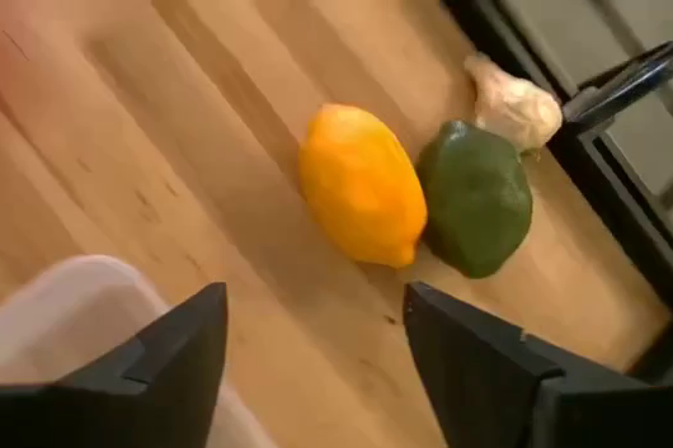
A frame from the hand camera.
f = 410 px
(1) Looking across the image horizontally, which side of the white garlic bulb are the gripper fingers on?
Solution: left
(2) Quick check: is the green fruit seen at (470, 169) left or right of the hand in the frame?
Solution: right
